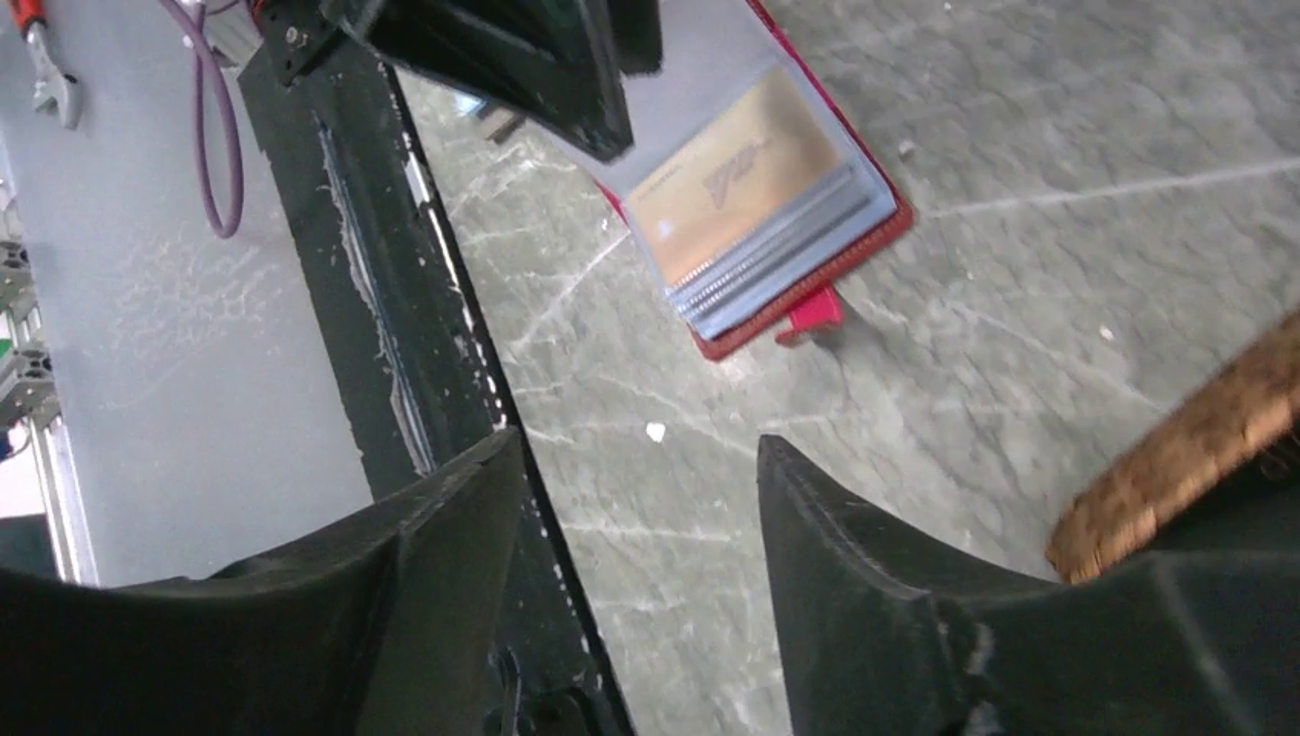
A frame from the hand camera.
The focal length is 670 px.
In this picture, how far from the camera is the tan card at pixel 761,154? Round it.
27 centimetres
